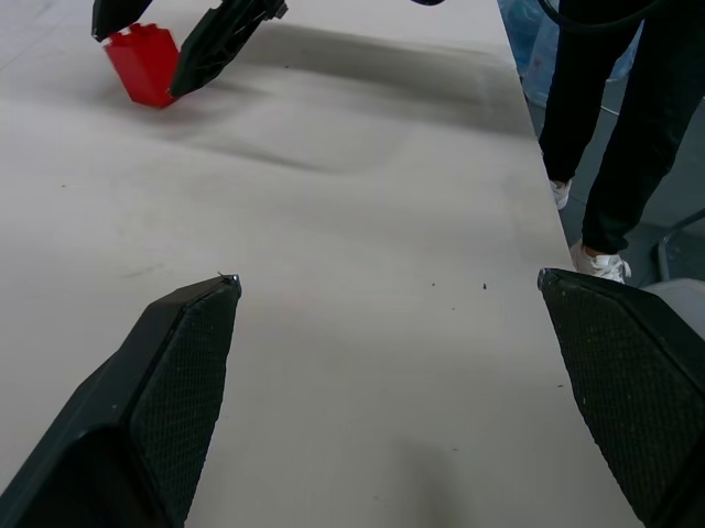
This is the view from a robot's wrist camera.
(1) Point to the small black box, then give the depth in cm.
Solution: Not visible.
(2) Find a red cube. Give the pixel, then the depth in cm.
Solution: x=142, y=79, 25.5 cm
